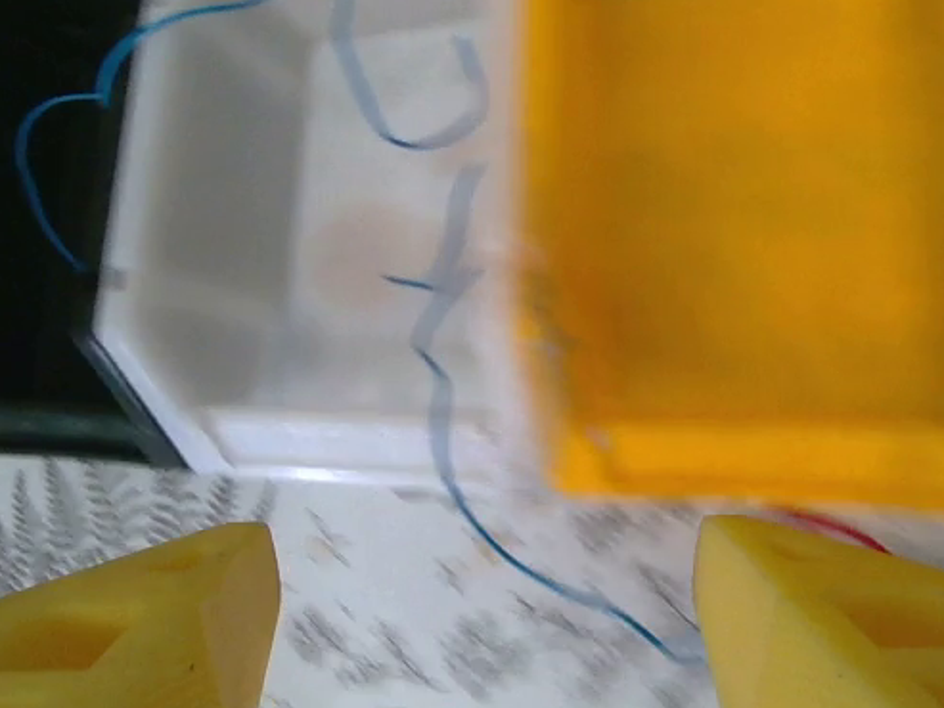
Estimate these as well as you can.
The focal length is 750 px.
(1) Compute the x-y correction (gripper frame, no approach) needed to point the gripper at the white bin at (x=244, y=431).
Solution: left 0.073 m, down 0.072 m
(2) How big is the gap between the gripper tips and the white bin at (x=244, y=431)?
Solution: approximately 0.158 m
